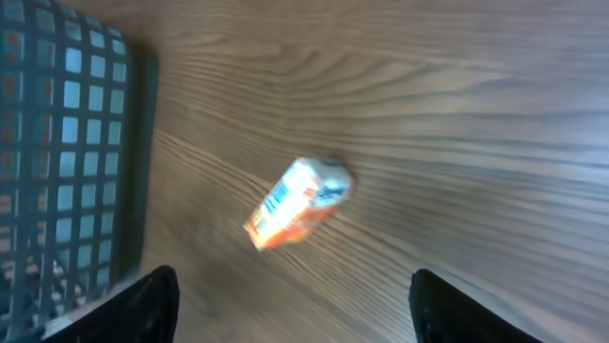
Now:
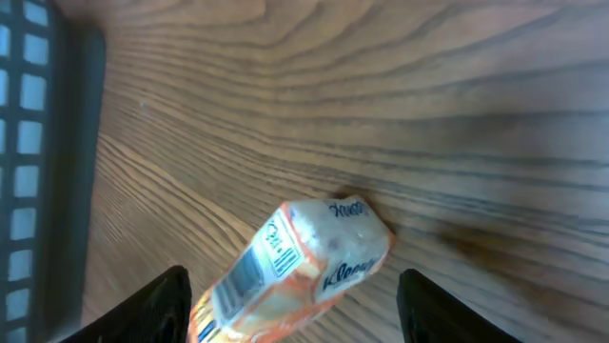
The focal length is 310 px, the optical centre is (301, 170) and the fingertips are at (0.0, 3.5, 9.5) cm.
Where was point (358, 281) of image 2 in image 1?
[337, 202]
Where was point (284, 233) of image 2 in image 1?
[297, 172]
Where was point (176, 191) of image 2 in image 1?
[221, 167]
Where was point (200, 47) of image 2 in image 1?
[235, 71]
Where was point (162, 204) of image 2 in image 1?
[209, 176]
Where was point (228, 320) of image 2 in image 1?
[272, 217]
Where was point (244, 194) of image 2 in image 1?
[269, 165]
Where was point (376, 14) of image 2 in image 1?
[344, 61]
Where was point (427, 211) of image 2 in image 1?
[373, 166]
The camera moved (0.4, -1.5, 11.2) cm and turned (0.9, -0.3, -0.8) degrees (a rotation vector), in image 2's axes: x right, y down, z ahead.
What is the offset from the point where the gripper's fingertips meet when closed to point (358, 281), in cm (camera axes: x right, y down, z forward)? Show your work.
Match in image 1: (337, 202)
Lens distortion: small
With the camera's turn undone = (337, 202) rotated by (-0.9, 0.3, 0.8) degrees = (338, 207)
Disparity in y = 207 − 281 = -74 px
Pixels from centre = 207 − 170 = 37 px
Depth = (focal length × move down − pixels from centre × move ahead) / disparity = (310 × (-1.5) − 37 × 11.2) / (-74) = (-465 − 414.4) / (-74) = -879.4 / (-74) = 11.9 cm
Right of the camera = (x − centre x) × depth / focal length = (358 − 301) × 11.9 / 310 = 2.2 cm
Down from the camera = (y − centre y) × depth / focal length = (281 − 170) × 11.9 / 310 = 4.3 cm
Offset = (right, down, depth) − fingertips = (2.2, 4.3, 11.9) − (0.0, 3.5, 9.5) = (2.2, 0.8, 2.4) cm
Between the fingers? no
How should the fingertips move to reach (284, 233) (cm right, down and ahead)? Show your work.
Match in image 1: (297, 172)
Lens distortion: small
With the camera's turn undone = (297, 172) rotated by (-0.9, 0.3, 0.8) degrees = (299, 177)
Disparity in y = 177 − 233 = -56 px
Pixels from centre = 177 − 170 = 7 px
Depth = (focal length × move down − pixels from centre × move ahead) / disparity = (310 × (-1.5) − 7 × 11.2) / (-56) = (-465 − 78.4) / (-56) = -543.4 / (-56) = 9.7 cm
Right of the camera = (x − centre x) × depth / focal length = (284 − 301) × 9.7 / 310 = -0.5 cm
Down from the camera = (y − centre y) × depth / focal length = (233 − 170) × 9.7 / 310 = 2.0 cm
Offset = (right, down, depth) − fingertips = (-0.5, 2.0, 9.7) − (0.0, 3.5, 9.5) = (-0.5, -1.5, 0.2) cm
Between the fingers? maybe
